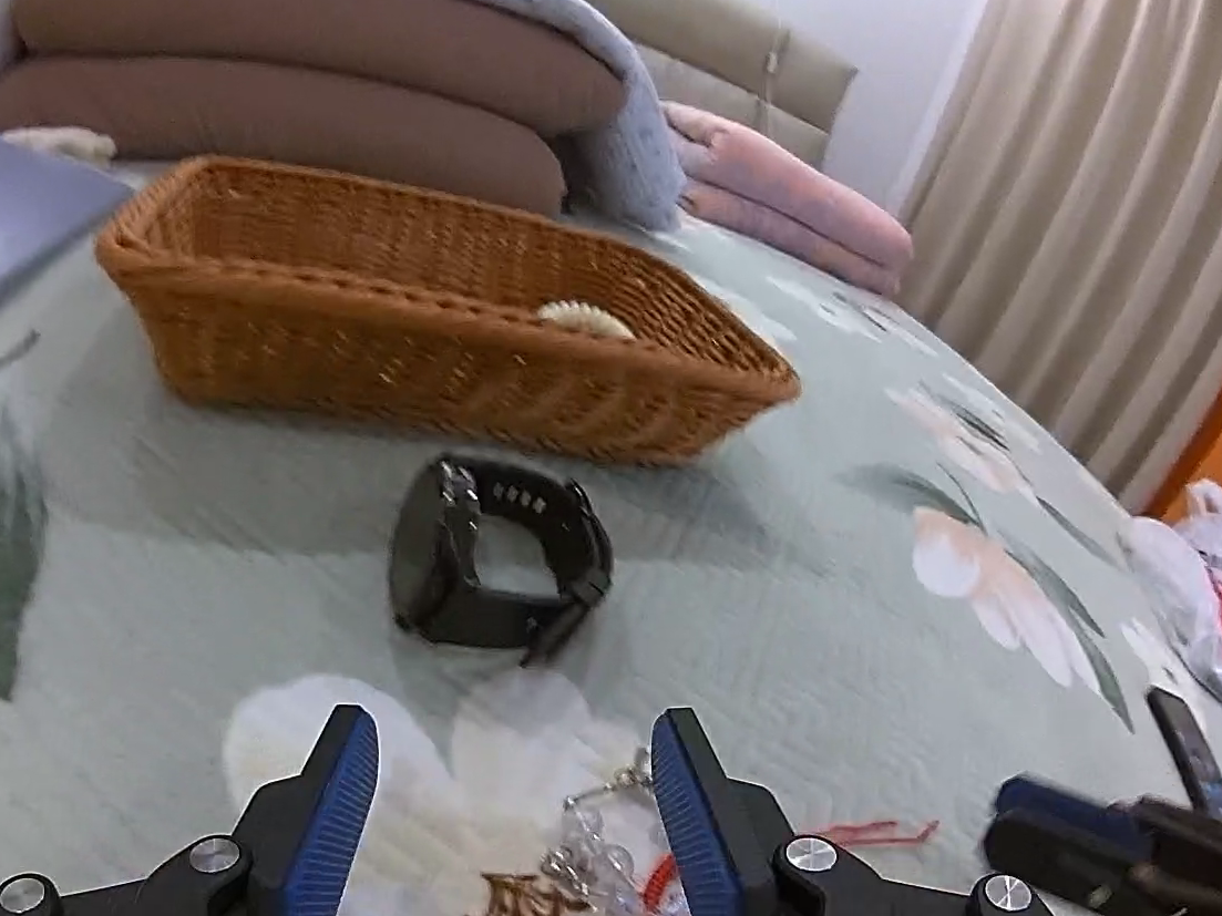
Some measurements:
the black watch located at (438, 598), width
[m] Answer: roughly 0.063 m
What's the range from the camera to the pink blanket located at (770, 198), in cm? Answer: roughly 120.1 cm
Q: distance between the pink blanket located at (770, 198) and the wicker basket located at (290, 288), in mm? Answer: roughly 1324 mm
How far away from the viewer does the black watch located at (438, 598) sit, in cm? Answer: roughly 17.7 cm
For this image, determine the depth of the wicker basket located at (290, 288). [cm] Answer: roughly 18.8 cm
